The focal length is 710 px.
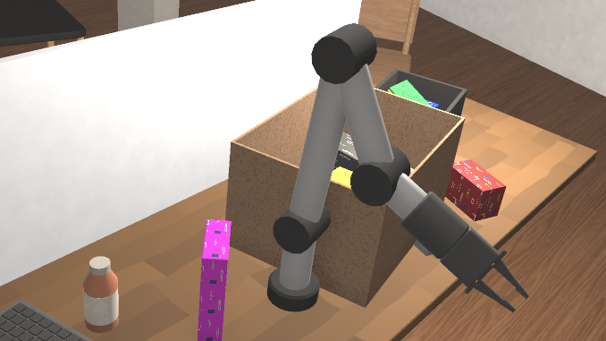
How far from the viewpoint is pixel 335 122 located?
1024mm

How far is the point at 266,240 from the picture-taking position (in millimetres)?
1282

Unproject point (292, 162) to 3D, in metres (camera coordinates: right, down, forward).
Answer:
(-0.021, -0.017, 1.484)

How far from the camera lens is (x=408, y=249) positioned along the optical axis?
137.4 centimetres

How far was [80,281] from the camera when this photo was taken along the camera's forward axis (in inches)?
47.63

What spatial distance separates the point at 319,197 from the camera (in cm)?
110.1

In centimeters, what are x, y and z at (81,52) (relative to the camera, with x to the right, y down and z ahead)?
(-46.0, -24.6, 148.5)

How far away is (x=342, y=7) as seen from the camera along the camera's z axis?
7.059 feet

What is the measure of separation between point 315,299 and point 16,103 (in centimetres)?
71.6

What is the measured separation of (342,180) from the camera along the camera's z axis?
53.34 inches

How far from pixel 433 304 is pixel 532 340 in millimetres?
1101

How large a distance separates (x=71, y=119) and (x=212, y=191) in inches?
13.65

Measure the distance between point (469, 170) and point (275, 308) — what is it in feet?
1.892

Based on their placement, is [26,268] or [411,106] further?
[26,268]

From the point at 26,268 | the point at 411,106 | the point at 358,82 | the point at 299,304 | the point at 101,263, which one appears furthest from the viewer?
the point at 26,268

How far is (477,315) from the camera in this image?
2.292m

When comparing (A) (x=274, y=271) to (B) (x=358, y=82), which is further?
(A) (x=274, y=271)
